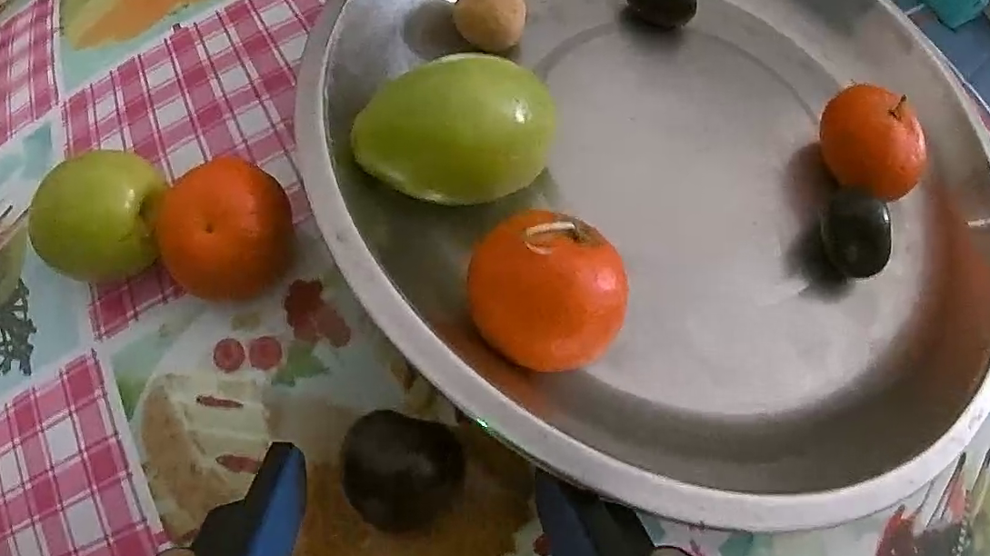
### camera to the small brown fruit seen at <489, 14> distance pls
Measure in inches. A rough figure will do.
Depth: 6 in.

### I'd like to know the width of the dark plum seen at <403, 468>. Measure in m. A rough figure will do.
Somewhere near 0.03 m.

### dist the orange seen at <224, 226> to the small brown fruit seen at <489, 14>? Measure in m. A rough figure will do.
It's about 0.11 m.

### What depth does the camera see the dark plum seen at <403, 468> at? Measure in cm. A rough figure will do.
Around 12 cm.

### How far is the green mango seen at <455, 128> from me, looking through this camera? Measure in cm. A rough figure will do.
12 cm from the camera.

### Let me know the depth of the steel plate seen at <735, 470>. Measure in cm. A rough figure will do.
About 10 cm.

